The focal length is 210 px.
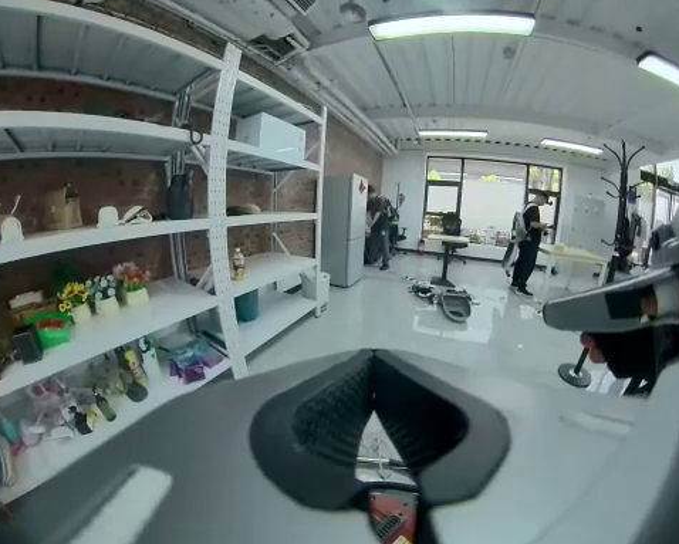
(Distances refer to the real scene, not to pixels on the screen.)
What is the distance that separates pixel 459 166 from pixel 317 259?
4.087m

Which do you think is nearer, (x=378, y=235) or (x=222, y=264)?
(x=222, y=264)

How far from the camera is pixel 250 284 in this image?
1226 mm

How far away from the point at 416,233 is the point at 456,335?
3.477 metres

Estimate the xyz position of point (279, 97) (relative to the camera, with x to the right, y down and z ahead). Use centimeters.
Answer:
(-39.5, -101.2, 103.9)

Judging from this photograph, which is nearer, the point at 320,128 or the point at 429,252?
the point at 320,128

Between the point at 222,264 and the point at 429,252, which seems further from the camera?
the point at 429,252

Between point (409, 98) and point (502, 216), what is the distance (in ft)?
10.495

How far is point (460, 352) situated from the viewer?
1.364m

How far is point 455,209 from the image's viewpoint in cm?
417.2

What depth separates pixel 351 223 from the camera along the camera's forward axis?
235.9cm

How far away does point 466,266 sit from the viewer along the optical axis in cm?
366.1

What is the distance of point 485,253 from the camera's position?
399.0cm

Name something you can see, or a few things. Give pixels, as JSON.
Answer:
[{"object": "red vacuum", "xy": [392, 520]}]

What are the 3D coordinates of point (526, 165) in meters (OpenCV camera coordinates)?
(3.927, -2.255, 3.199)

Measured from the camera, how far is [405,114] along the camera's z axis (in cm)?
254.4

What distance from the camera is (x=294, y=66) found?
4.646ft

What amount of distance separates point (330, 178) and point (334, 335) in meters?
1.671
